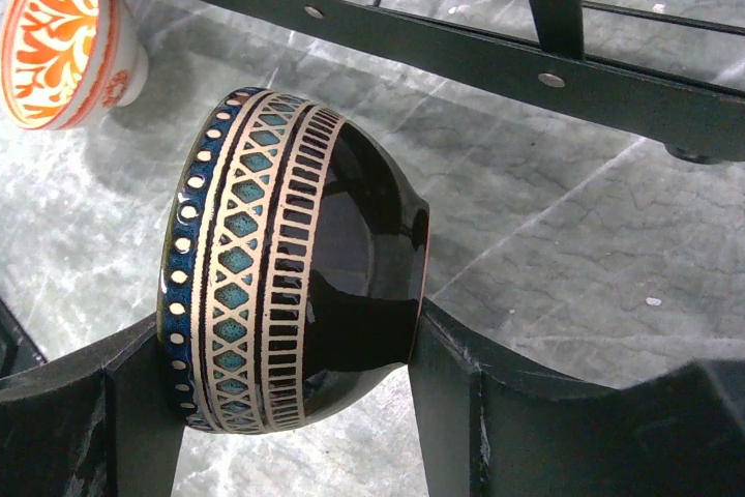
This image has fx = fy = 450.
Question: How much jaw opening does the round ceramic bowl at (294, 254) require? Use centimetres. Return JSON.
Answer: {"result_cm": 6.7}

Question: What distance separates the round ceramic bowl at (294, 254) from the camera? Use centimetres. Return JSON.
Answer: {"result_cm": 10.2}

